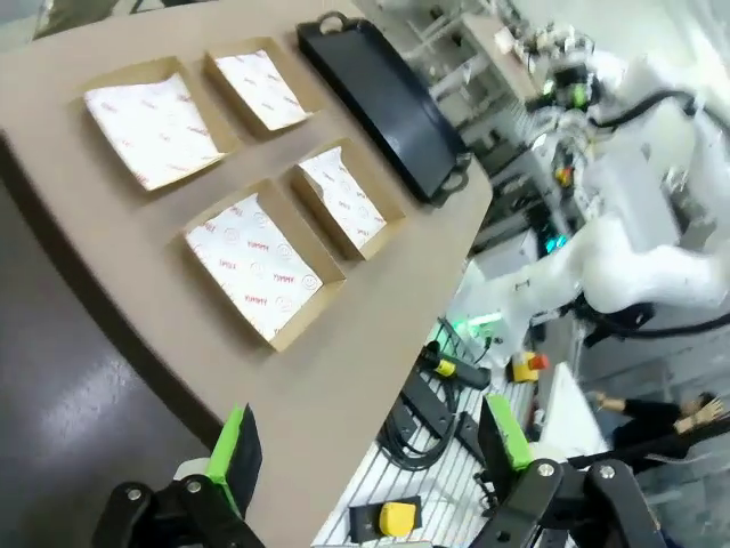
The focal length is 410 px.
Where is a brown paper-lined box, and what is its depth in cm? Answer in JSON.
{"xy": [308, 188], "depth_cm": 47.7}
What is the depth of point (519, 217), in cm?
232.6
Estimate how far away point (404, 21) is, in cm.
335.7
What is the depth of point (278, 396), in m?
0.378
